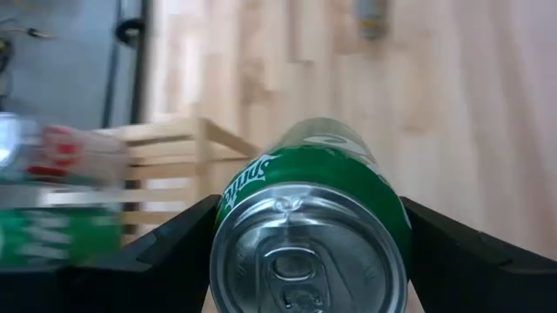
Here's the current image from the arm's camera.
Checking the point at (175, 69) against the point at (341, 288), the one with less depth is the point at (341, 288).
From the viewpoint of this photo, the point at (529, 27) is 39.3 centimetres away.
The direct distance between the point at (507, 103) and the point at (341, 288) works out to 44.4 centimetres.
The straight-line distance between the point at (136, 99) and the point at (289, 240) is 60.6 centimetres.
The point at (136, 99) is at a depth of 57.8 centimetres.
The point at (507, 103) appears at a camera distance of 38.5 centimetres.
